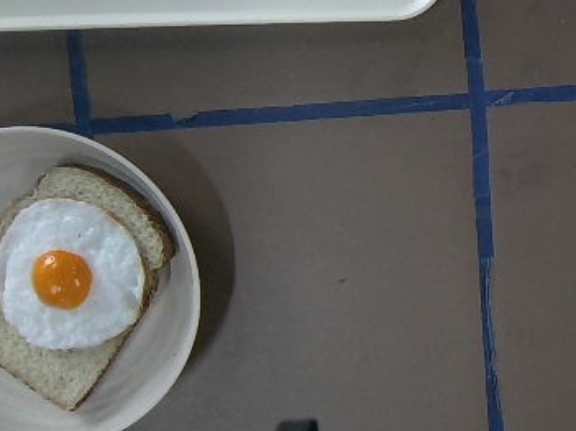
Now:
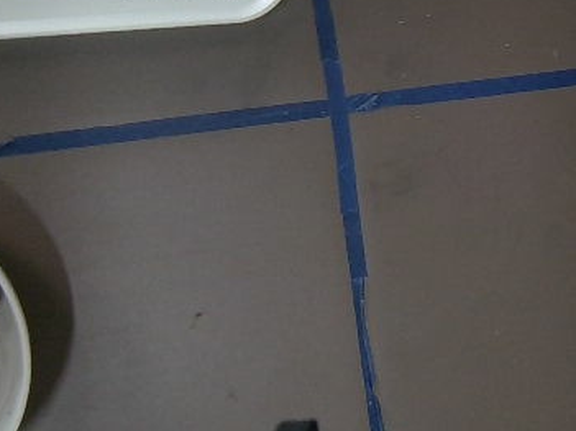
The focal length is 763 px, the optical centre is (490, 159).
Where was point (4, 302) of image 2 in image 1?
[179, 255]
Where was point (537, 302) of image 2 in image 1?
out of view
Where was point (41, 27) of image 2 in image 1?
[231, 17]
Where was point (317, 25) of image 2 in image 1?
[464, 26]
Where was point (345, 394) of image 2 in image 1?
[465, 366]
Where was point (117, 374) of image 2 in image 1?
[266, 329]
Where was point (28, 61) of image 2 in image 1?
[216, 47]
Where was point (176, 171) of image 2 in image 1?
[332, 150]
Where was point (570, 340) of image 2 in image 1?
out of view
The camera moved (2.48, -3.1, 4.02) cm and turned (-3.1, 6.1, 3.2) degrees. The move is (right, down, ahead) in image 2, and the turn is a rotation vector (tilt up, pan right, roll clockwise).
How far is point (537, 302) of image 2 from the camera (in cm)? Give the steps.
Match in image 1: out of view, so can't triangulate
Depth: about 46.3 cm
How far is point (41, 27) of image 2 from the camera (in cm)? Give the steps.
Match in image 1: (231, 17)
Lens distortion: small
Without the rotation = (231, 17) rotated by (3.1, -6.1, -3.2) degrees = (124, -16)
Shift in x = 124 - 41 = 83 px
Pixels from centre = 124 - 490 = -366 px
Depth = (focal length * move right - pixels from centre * move ahead) / shift = (763 * 2.48 - (-366) * 4.02) / 83 = (1892.24 - (-1471.32)) / 83 = 3363.56 / 83 = 40.5 cm
